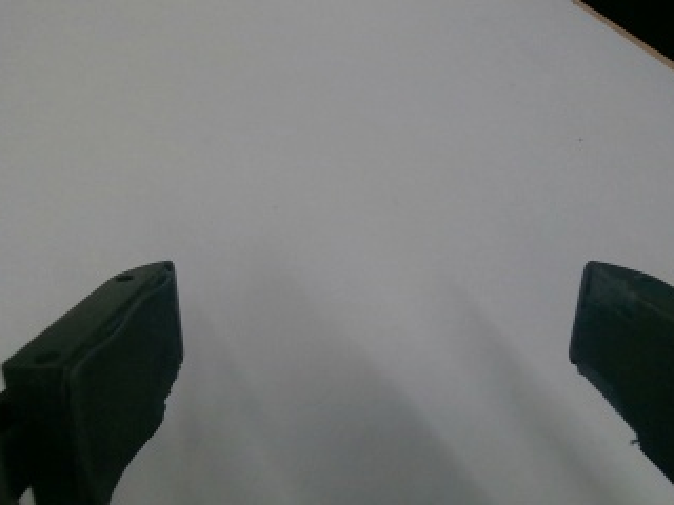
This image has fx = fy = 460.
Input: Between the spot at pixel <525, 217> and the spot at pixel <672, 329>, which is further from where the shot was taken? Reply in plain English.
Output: The spot at pixel <525, 217>, I'd say.
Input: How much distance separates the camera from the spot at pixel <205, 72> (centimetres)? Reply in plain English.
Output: It's roughly 19 cm from the lens.
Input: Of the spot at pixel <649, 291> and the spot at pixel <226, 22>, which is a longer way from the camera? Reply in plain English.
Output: The spot at pixel <226, 22> lies farther out.
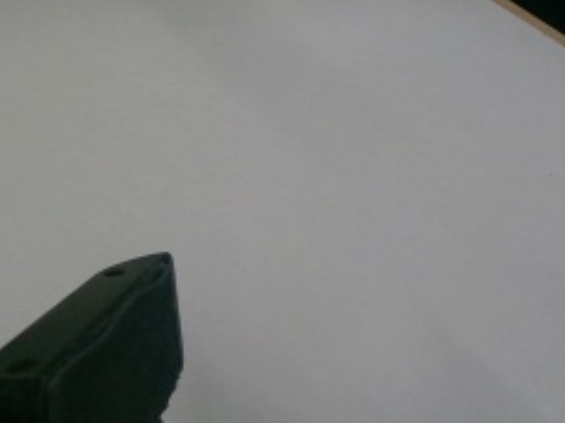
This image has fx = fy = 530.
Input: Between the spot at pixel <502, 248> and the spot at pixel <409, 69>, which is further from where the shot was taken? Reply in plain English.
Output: The spot at pixel <409, 69>, I'd say.
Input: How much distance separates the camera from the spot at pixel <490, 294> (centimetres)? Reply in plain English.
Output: It's roughly 19 cm from the lens.
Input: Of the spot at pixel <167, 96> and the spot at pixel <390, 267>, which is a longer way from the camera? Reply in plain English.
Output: The spot at pixel <167, 96> lies farther out.
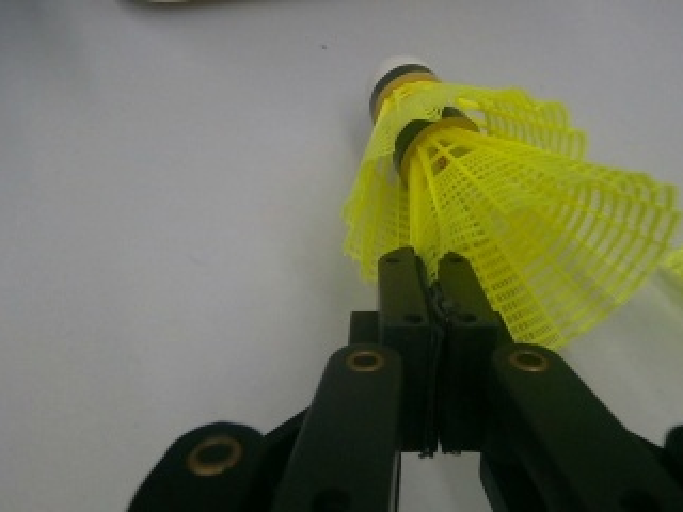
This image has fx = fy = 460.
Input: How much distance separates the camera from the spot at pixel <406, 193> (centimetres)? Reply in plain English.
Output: It's roughly 13 cm from the lens.
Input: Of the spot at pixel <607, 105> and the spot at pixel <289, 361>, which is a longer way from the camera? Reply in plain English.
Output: The spot at pixel <607, 105> lies farther out.
